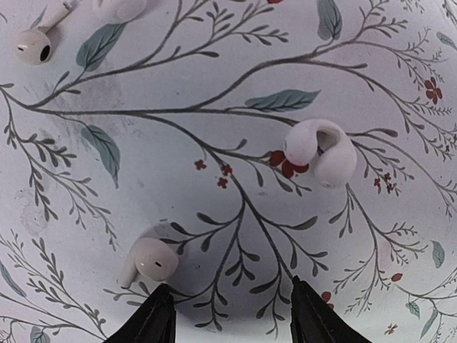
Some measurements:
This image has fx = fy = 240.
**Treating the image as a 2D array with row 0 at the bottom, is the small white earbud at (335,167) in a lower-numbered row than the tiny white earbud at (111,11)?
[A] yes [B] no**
[A]

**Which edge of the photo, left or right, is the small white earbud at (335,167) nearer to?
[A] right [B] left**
[A]

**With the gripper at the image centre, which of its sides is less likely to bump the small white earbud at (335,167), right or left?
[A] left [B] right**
[A]

